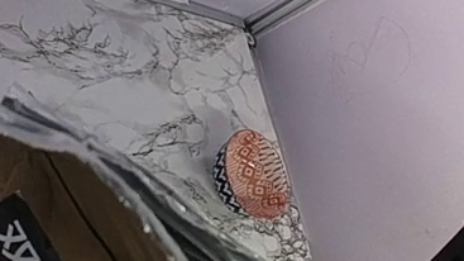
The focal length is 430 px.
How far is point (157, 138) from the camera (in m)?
0.505
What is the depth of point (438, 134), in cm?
59.6
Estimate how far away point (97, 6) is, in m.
0.504
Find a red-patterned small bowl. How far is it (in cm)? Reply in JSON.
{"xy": [252, 181], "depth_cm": 58.1}
